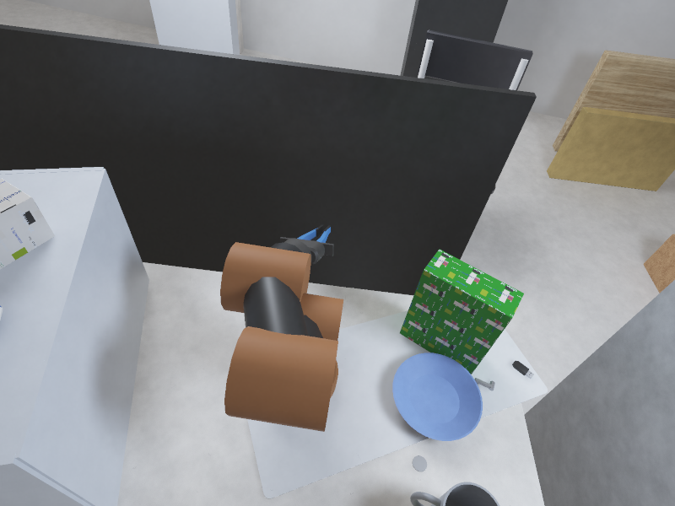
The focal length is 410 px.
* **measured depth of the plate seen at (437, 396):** 76.3 cm
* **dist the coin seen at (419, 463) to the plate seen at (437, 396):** 12.4 cm
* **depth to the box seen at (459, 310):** 70.9 cm
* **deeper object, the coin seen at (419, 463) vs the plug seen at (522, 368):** the plug
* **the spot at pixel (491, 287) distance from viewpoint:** 68.7 cm
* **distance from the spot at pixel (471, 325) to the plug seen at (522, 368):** 20.0 cm
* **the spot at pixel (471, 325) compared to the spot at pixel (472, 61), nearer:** the spot at pixel (471, 325)
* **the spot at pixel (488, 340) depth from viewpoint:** 70.9 cm
